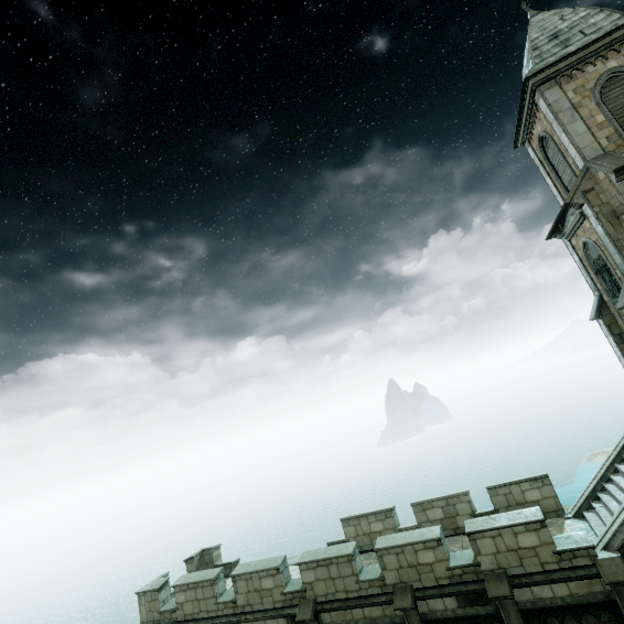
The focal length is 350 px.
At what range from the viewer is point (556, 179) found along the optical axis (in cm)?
1789

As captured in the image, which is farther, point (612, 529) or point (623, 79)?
point (623, 79)

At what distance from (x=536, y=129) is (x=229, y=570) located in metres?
27.2

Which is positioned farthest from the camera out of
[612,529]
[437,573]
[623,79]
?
[623,79]

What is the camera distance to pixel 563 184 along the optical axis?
57.6ft

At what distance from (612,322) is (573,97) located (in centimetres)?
1067

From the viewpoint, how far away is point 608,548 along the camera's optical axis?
955 cm

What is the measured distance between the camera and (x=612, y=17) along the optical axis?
15096mm

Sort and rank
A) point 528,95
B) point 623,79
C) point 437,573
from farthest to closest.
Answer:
point 528,95 > point 623,79 > point 437,573

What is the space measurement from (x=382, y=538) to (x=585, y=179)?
648 inches

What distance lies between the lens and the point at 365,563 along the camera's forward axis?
14137mm

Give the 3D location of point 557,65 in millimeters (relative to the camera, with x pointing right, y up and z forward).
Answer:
(11185, 11229, 15142)

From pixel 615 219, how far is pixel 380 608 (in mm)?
16820

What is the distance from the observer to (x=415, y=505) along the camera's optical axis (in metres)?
14.6

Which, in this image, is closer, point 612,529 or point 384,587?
point 612,529

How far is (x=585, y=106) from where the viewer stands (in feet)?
48.3

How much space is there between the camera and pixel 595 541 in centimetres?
1003

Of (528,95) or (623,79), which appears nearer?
(623,79)

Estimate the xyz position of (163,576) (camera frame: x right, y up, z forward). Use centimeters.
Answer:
(-653, -1168, 1649)

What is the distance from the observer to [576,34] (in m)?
15.7

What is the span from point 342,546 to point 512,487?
6631 mm

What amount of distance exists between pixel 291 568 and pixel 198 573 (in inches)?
155

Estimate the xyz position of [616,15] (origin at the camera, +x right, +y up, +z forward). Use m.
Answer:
(13.94, 13.53, 15.00)
